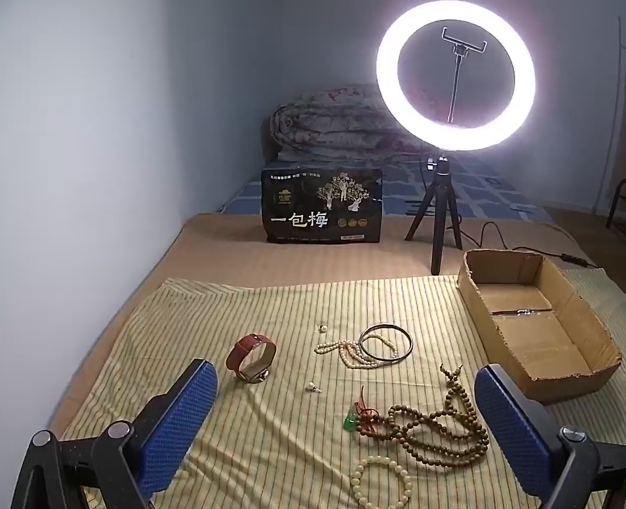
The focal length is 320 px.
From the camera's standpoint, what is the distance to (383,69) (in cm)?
43.8

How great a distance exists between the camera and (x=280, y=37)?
128.4 centimetres

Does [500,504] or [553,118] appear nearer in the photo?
[500,504]

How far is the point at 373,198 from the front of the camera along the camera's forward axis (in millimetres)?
591

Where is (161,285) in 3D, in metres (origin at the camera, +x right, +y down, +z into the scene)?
(-0.273, 0.051, 0.518)

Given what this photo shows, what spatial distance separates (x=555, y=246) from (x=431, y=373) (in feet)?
1.744

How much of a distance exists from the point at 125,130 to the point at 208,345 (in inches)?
15.99

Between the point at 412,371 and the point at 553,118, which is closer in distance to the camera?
the point at 412,371

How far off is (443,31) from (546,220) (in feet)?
2.152

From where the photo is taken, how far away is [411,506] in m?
0.206

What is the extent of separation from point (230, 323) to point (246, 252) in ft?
0.677

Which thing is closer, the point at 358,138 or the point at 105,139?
the point at 105,139

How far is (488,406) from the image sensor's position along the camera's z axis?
0.084 meters

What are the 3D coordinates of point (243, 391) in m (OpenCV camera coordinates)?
(-0.084, 0.157, 0.338)

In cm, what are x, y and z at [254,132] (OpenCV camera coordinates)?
(-22.9, -46.9, 114.0)

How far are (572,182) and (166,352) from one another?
2.327 metres

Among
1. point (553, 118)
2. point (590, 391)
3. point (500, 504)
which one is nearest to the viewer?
point (500, 504)

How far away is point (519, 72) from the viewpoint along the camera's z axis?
0.346 m

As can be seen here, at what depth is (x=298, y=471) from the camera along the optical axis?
252mm

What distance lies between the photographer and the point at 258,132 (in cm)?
117.6

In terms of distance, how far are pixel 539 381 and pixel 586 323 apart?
0.602ft

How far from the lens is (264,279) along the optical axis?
0.532 metres

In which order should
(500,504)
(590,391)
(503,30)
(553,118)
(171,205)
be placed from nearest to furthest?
(500,504), (590,391), (503,30), (171,205), (553,118)
